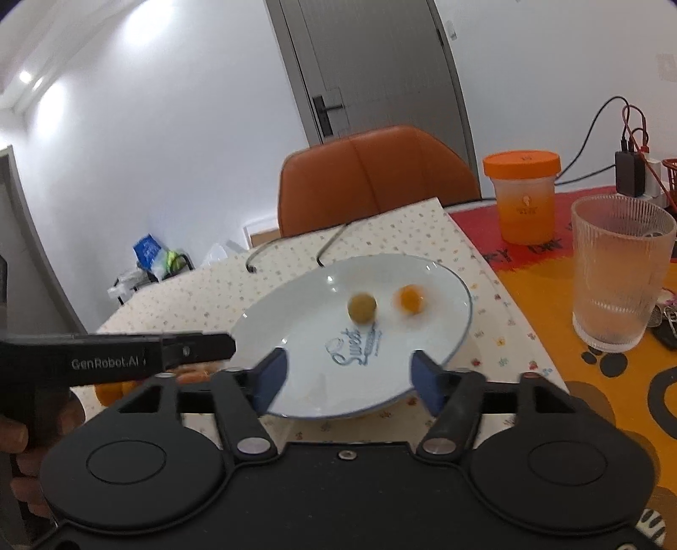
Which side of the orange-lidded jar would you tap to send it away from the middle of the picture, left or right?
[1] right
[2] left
2
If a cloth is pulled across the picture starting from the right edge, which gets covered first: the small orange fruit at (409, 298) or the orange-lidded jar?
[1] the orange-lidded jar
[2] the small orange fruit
1
